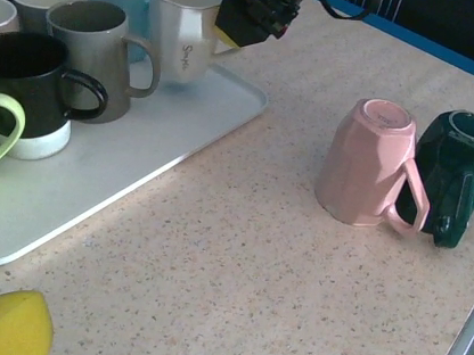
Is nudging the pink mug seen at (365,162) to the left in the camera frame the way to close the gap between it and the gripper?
Yes.
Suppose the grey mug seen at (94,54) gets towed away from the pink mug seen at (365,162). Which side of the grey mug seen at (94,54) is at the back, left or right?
Right.
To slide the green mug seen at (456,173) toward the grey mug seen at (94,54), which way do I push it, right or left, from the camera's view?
Left.
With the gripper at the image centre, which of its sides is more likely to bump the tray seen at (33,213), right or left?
Left.
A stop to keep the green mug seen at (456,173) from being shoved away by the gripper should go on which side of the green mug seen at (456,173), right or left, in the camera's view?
Right.
